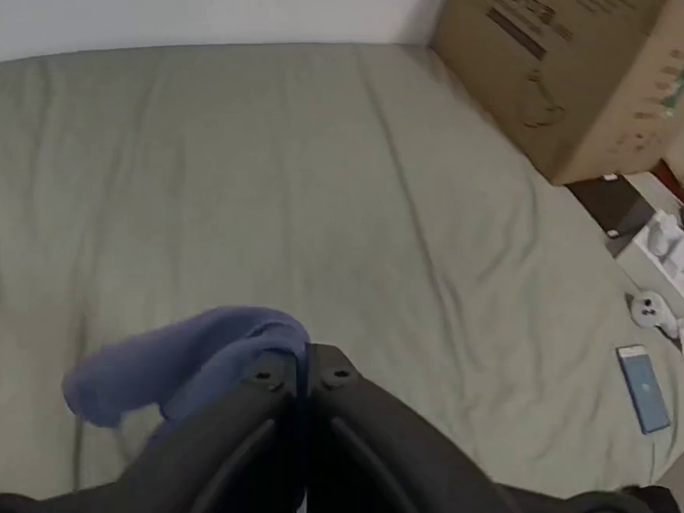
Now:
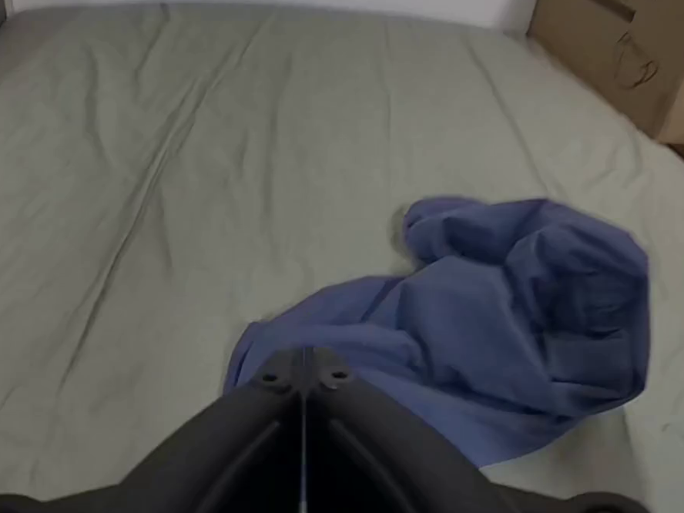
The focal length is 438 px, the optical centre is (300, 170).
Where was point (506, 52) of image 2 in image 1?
[407, 84]
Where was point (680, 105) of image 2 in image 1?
[583, 152]
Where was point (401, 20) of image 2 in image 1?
[298, 51]
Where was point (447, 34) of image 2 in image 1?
[346, 66]
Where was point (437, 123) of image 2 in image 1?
[336, 227]
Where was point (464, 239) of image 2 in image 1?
hidden
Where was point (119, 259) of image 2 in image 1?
[78, 460]
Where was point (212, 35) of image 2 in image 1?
[99, 115]
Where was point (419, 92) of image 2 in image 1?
[318, 179]
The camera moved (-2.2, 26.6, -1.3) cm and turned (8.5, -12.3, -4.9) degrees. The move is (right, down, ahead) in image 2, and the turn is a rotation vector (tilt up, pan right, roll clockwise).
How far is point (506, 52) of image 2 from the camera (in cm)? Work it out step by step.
In image 1: (407, 84)
Lens distortion: too large to triangulate
Depth ~ 98.9 cm
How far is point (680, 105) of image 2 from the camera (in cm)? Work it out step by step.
In image 1: (583, 152)
Lens distortion: too large to triangulate
Depth ~ 67.0 cm
